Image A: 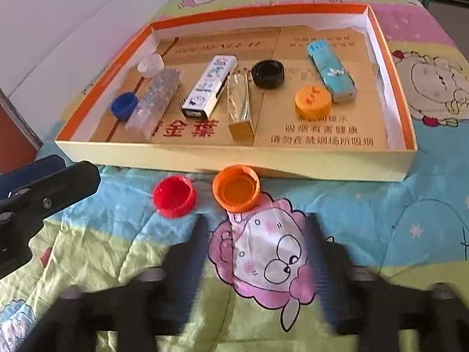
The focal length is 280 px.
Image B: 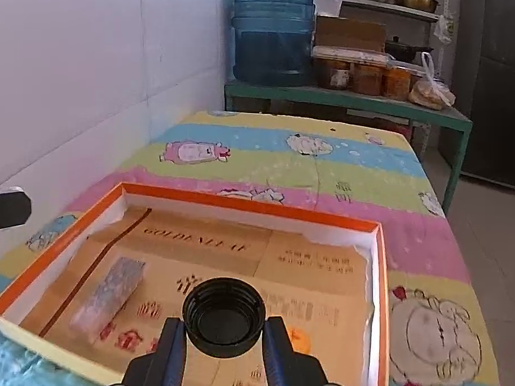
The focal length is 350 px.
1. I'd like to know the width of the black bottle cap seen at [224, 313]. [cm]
I'd estimate 3.0 cm.
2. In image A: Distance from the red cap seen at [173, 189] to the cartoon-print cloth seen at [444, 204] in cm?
Just about 18.8 cm.
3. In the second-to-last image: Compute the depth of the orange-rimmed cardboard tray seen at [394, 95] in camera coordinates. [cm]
Looks like 19.9 cm.
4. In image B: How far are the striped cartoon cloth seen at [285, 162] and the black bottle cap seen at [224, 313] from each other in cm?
About 43.5 cm, straight-line.
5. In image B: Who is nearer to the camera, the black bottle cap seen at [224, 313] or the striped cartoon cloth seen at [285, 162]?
Going with the black bottle cap.
